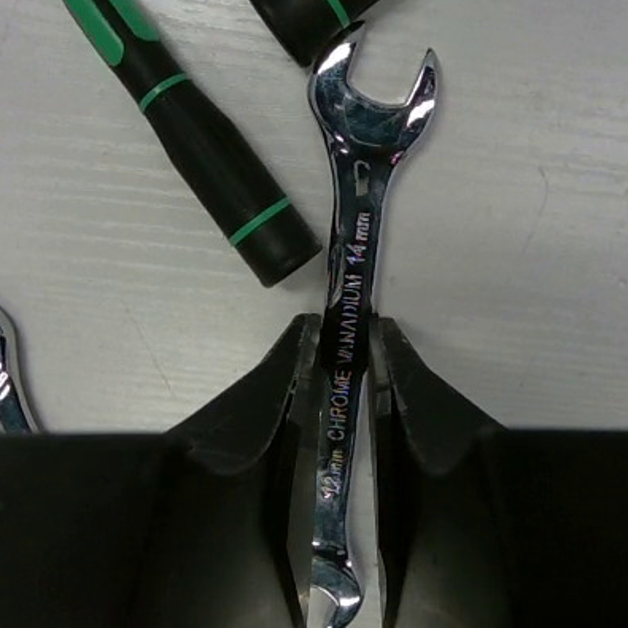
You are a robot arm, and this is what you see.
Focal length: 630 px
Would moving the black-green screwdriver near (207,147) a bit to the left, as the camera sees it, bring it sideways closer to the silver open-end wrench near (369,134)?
no
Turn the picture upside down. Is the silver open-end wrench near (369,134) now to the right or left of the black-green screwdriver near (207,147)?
left
